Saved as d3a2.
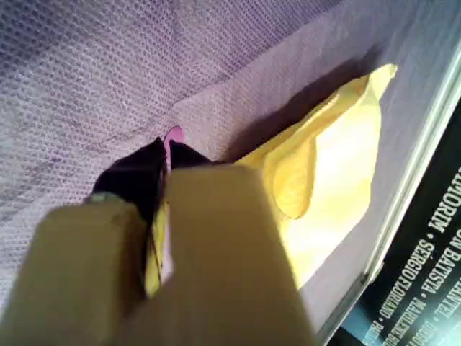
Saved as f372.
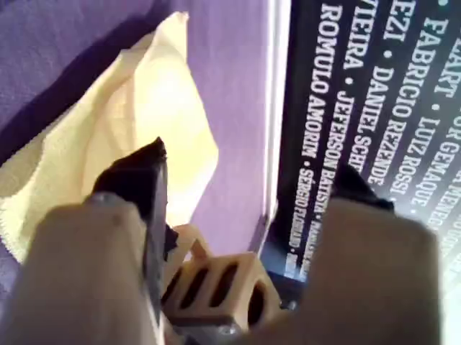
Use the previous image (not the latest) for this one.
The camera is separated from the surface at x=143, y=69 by 0.101 m.
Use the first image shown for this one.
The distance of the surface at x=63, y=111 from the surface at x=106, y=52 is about 0.017 m.
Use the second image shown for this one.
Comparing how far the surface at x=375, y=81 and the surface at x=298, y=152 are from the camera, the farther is the surface at x=298, y=152.
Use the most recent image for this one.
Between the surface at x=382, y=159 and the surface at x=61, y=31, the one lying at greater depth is the surface at x=382, y=159.
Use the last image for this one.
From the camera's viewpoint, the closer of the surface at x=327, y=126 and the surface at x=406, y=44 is the surface at x=406, y=44.
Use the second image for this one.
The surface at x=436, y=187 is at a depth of 0.691 m.
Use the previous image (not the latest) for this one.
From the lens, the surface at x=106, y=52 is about 0.090 m away.
